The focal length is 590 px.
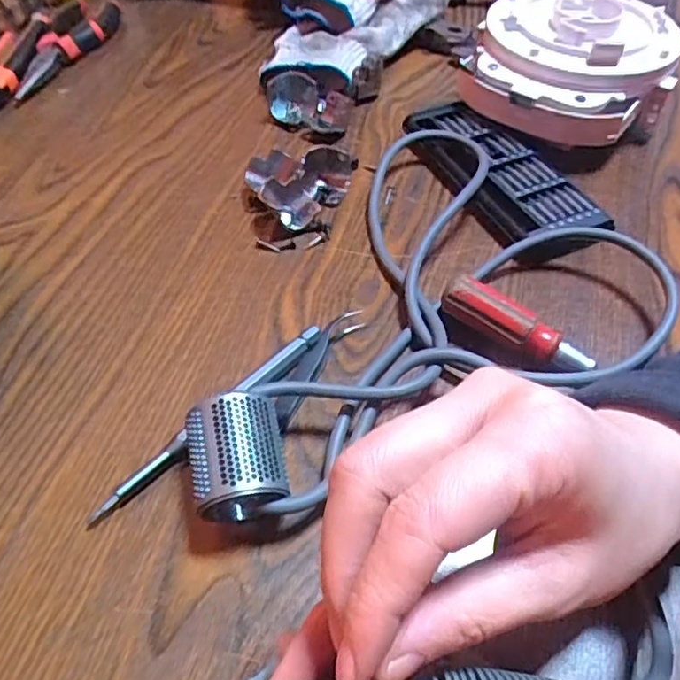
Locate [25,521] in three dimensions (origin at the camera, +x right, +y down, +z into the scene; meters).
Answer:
(-0.135, 0.079, 0.261)

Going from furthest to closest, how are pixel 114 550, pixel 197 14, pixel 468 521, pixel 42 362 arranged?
pixel 197 14 > pixel 42 362 > pixel 114 550 > pixel 468 521

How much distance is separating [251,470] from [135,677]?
0.280 ft

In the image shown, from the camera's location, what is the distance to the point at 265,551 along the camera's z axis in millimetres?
249

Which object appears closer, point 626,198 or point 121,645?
point 121,645

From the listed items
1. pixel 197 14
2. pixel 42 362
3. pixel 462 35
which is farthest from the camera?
pixel 197 14

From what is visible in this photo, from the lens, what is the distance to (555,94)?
0.40 m

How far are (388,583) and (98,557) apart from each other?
0.17 m

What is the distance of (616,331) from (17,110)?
451mm

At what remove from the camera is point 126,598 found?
23.9 cm

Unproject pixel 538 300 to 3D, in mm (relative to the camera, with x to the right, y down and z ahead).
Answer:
(115, -23, 340)

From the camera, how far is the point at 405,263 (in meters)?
0.36

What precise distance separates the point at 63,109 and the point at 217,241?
0.21 m

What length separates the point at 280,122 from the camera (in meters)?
0.45

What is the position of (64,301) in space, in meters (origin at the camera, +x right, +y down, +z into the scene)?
(-0.154, -0.021, 0.342)

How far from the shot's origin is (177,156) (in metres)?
0.43

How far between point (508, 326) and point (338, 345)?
0.09 meters

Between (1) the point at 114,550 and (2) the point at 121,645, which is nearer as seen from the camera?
(2) the point at 121,645

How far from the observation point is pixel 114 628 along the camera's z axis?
0.23 meters

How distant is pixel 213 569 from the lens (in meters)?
0.25

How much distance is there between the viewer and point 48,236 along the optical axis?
1.229ft

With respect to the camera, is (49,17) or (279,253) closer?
(279,253)

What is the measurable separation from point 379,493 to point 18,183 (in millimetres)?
376
